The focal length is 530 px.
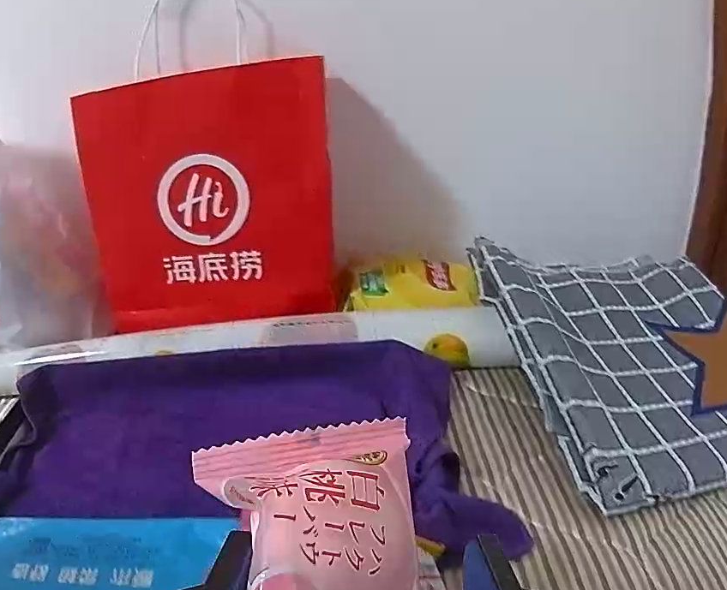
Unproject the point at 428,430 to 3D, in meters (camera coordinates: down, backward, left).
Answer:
(0.083, -0.318, -0.040)

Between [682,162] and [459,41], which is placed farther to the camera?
[682,162]

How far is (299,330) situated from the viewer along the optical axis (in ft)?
1.470

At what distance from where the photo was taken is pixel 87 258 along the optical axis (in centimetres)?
51.9

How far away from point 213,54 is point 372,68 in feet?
0.521

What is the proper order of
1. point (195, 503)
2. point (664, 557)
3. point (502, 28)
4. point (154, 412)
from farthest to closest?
point (502, 28) → point (154, 412) → point (195, 503) → point (664, 557)

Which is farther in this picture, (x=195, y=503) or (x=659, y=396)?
(x=659, y=396)

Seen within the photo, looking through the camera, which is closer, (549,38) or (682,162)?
(549,38)

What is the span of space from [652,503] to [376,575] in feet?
0.949

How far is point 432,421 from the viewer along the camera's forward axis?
332 mm

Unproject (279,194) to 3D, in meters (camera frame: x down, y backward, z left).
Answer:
(-0.087, -0.446, 0.070)

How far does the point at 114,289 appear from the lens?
0.480 meters

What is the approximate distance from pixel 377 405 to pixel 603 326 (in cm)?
22.1

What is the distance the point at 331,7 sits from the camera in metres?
0.476

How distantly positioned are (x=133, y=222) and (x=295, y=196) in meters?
0.152

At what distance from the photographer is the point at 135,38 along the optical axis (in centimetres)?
46.9

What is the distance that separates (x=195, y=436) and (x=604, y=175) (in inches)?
20.16

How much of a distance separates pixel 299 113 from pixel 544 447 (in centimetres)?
32.3

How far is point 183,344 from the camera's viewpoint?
43.7 centimetres

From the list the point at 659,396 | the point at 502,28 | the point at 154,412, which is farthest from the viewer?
the point at 502,28

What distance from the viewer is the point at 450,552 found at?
0.259 metres

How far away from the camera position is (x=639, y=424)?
33.8cm

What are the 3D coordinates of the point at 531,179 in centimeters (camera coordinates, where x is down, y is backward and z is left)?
(-13.6, -56.7, -18.5)
